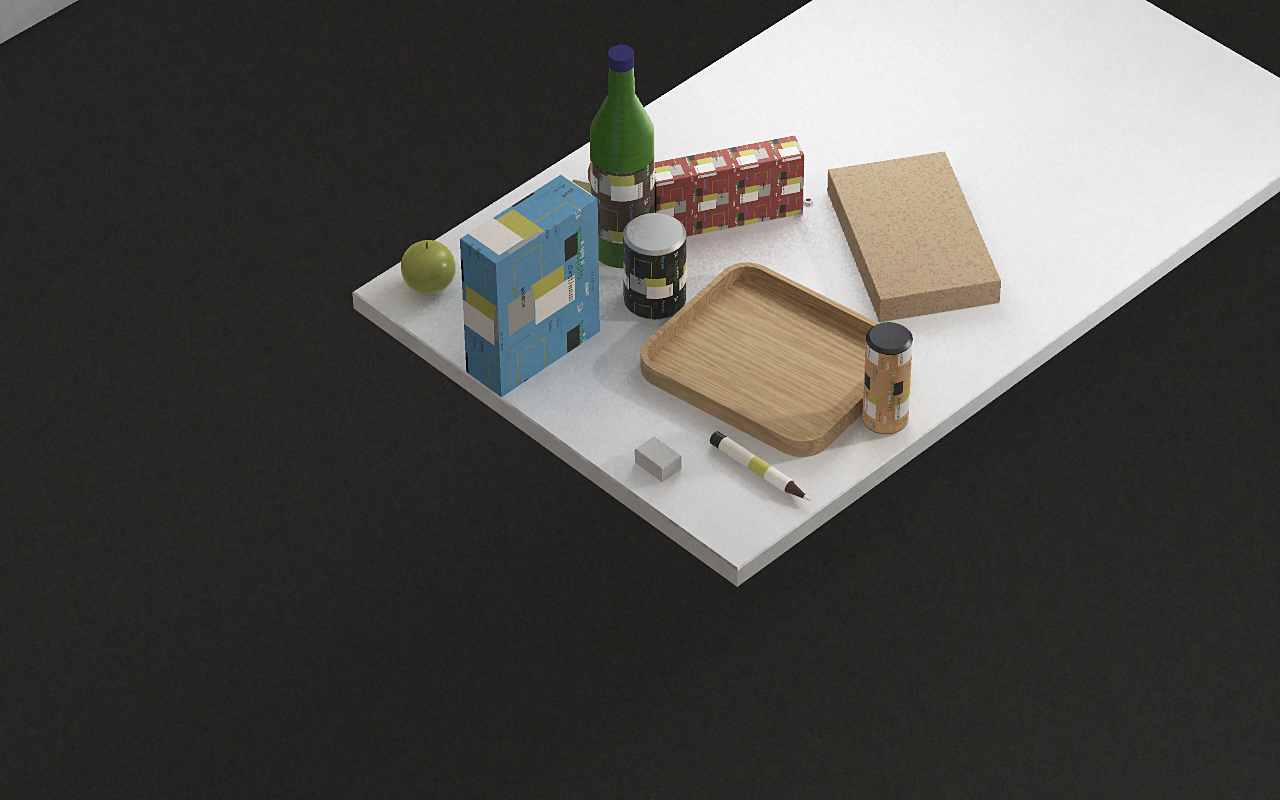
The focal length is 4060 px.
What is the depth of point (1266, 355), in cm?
569.7
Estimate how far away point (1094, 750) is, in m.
5.172
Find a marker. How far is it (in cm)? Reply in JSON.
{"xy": [756, 464], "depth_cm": 460.6}
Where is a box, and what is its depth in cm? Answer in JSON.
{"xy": [732, 185], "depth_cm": 487.2}
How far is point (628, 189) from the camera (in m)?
4.783
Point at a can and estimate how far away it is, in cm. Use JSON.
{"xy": [654, 266], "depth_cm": 473.9}
